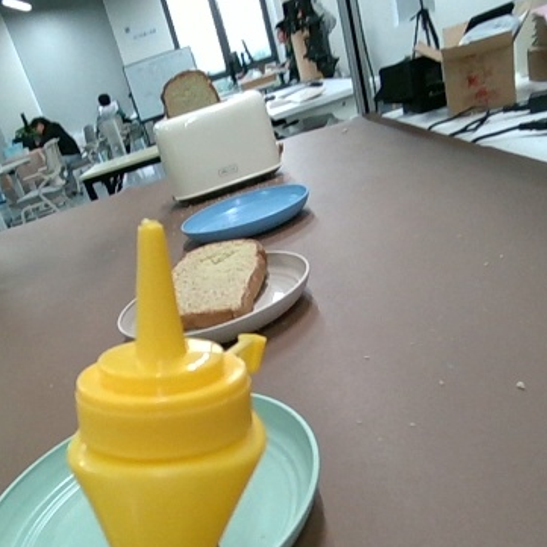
(1) A time-of-flight sensor at the camera times light round trips. Which gives the shorter round trip: the yellow squeeze bottle near (167, 444) or the white toaster?
[A] the white toaster [B] the yellow squeeze bottle
Solution: [B]
(2) Suppose the gripper picks items starting from the bottom of the frame and working up. Which of the white toaster or the yellow squeeze bottle near (167, 444) does it pick first?
[A] the yellow squeeze bottle [B] the white toaster
Solution: [A]
(3) If I push the yellow squeeze bottle near (167, 444) from its right side, will it move toward the centre or away from the centre of the photo?
[A] away from the centre [B] toward the centre
Solution: [A]
(4) Which of the image's two halves, right or left, should you print if you want the yellow squeeze bottle near (167, 444) in the print?
[A] left [B] right
Solution: [A]
(5) In the OpenGL convention, where the camera looks down the negative z axis, which object has the more negative z value, the white toaster or the yellow squeeze bottle near (167, 444)?
[A] the yellow squeeze bottle [B] the white toaster
Solution: [B]
